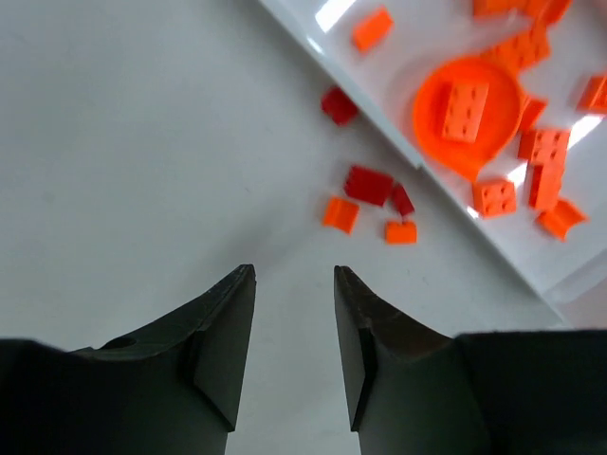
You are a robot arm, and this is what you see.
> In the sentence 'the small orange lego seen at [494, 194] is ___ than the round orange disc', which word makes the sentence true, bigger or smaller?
Smaller
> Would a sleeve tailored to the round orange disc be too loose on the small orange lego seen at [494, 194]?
Yes
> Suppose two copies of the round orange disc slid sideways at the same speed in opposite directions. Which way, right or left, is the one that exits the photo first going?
Right
